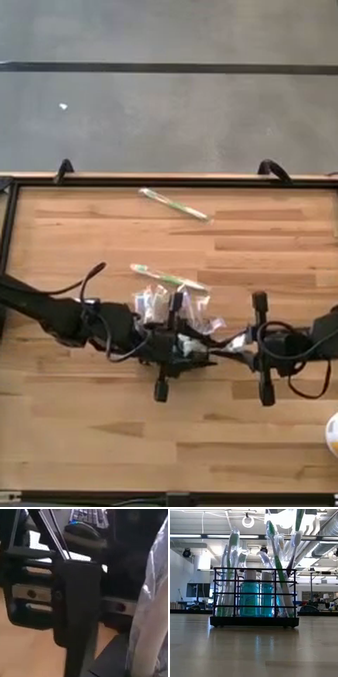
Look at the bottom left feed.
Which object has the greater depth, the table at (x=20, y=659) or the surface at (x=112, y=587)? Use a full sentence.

Of the pair the table at (x=20, y=659) and the surface at (x=112, y=587), the one farther out is the table at (x=20, y=659).

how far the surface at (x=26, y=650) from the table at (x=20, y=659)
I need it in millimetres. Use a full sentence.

The segment joining the surface at (x=26, y=650) and the table at (x=20, y=659) has a length of 25 millimetres.

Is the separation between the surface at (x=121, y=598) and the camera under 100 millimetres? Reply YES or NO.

NO

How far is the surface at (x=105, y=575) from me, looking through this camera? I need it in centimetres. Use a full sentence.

The depth of the surface at (x=105, y=575) is 17.4 centimetres.

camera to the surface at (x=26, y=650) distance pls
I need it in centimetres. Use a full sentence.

The surface at (x=26, y=650) sits 49.0 centimetres from the camera.

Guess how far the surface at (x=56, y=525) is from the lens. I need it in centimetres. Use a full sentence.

The estimated depth of the surface at (x=56, y=525) from the camera is 65.7 centimetres.

